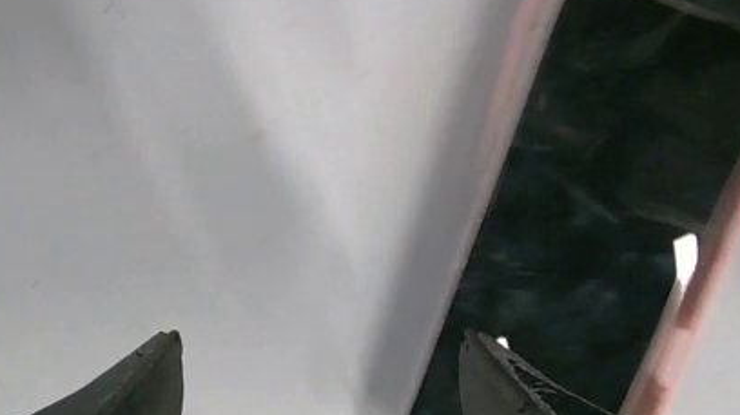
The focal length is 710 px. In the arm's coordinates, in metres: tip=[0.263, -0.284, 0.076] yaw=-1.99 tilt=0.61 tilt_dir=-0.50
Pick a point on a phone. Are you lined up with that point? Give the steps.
Phone: at (633, 109)
Going straight down, the gripper lands at: (307, 263)
Offset right in the image: about 0.088 m
Offset up in the image: about 0.044 m
Image right, in the arm's axes = (cos(yaw), sin(yaw)) = (cos(-1.99), sin(-1.99)) = (-0.407, -0.913)
Image up, in the arm's axes = (-sin(yaw), cos(yaw)) = (0.913, -0.407)
Move = offset right * image right + offset up * image up = 0.088 * (-0.407, -0.913) + 0.044 * (0.913, -0.407) = (0.004, -0.098) m
New position = tip + move = (0.263, -0.284) + (0.004, -0.098) = (0.267, -0.382) m
Distance to move = sqrt(0.004^2 + (-0.098)^2) = 0.098 m
Lined up (within 0.02 m)? 0.098 >= 0.02, so no
